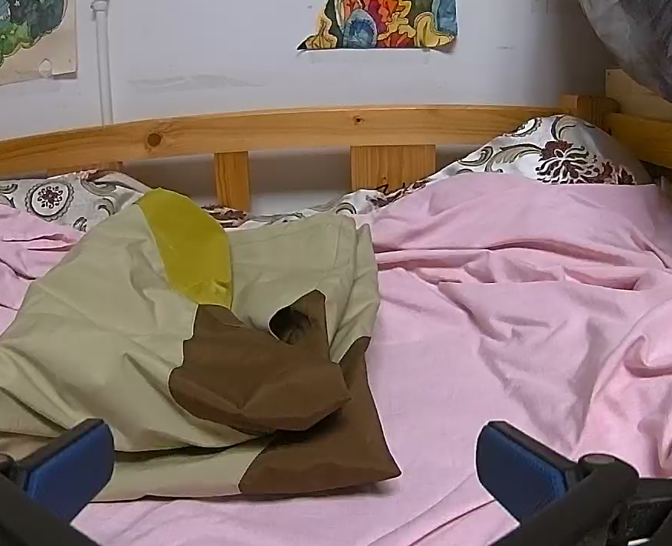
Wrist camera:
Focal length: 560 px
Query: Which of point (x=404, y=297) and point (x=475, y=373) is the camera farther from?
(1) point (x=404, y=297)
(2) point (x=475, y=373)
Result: 1
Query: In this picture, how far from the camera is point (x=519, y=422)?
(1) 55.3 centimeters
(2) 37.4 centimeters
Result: 2
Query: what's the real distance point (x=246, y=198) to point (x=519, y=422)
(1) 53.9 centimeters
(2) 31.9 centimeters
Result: 1
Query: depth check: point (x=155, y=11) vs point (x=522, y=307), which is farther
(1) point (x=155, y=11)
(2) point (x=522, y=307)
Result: 1
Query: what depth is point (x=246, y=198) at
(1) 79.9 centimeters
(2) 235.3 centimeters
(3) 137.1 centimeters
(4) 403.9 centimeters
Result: 1
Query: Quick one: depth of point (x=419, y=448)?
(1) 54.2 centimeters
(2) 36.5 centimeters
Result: 2
